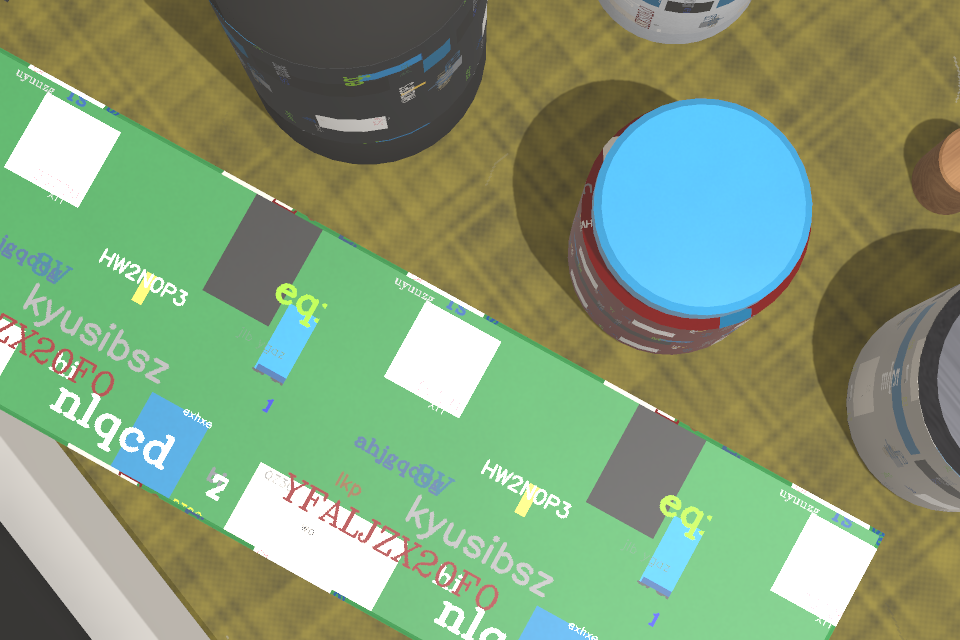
point 760,295 to the jar at 689,226 dist	0.026 meters
lens-to-jar at 689,226 distance	0.583 meters
point 760,295 distance from viewpoint	0.582 meters
distance from camera to point 77,589	1.509 meters
estimated depth of point 368,283	0.377 meters
closer to camera (point 575,191 vs point 615,208)	point 615,208
